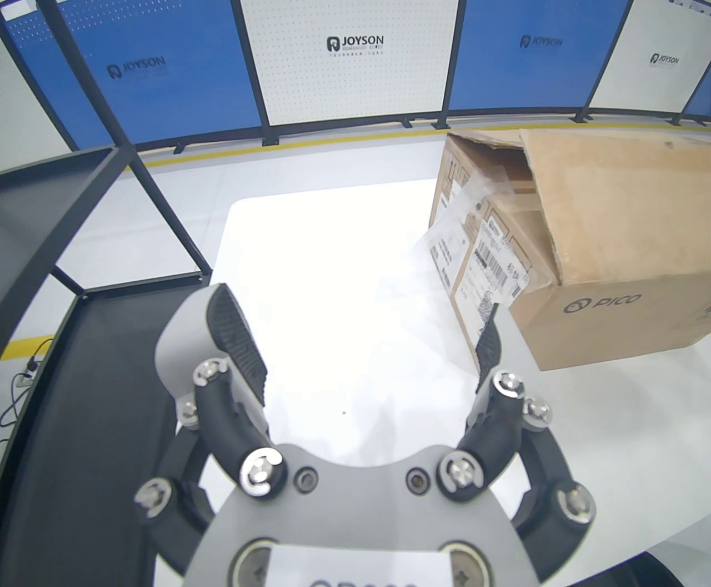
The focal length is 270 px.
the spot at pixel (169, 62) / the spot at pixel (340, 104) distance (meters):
1.22
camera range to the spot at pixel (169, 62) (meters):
1.65
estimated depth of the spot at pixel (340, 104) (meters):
2.10
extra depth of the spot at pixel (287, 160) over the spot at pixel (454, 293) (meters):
1.65
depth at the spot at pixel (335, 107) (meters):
2.11
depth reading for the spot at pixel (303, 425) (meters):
0.26
